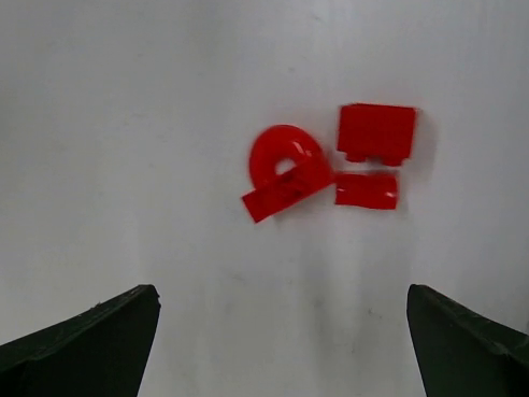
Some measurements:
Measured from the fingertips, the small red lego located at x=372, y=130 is eight centimetres away.
